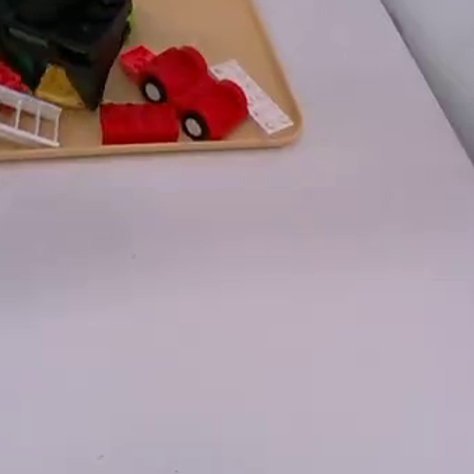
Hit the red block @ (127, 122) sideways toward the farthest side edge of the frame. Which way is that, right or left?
right
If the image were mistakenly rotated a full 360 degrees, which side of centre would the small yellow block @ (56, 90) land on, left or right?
left
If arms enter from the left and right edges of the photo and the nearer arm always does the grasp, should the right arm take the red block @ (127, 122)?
no
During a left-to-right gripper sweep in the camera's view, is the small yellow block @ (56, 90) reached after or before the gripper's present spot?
before
